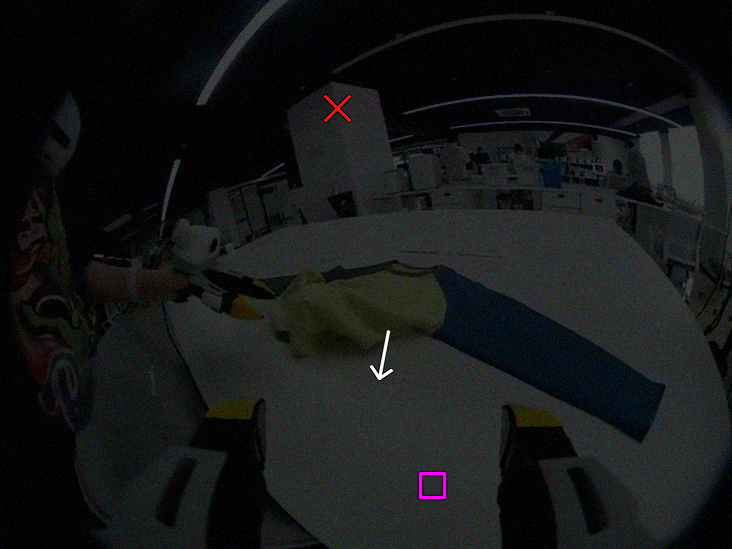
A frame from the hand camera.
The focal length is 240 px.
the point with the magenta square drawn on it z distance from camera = 0.14 m
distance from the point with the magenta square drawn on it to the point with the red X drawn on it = 3.50 m
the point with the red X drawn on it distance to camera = 2.45 m
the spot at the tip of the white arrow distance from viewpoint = 0.27 m
